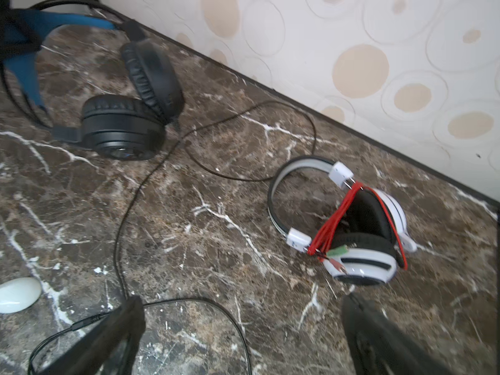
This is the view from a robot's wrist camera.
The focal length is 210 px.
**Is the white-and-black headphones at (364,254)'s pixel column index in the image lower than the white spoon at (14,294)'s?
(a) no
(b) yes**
a

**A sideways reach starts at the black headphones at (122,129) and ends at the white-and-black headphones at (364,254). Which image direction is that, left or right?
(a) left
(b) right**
b

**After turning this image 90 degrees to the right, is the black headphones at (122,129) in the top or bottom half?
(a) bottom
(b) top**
b

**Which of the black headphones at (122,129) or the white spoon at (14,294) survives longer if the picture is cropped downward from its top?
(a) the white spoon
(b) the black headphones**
a

